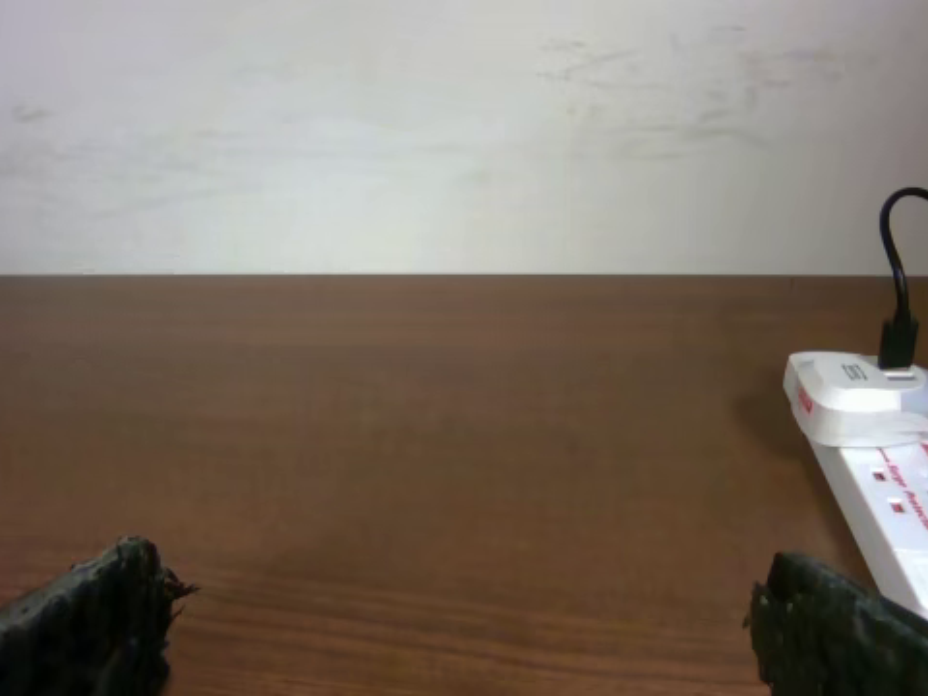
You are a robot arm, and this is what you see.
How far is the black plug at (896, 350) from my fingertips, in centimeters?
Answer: 33.1 centimeters
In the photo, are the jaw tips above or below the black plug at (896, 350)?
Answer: below
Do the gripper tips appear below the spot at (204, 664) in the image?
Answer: no
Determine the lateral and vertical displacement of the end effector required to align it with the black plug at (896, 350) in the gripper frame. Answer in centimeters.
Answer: 22.7 centimeters to the right, 6.9 centimeters down
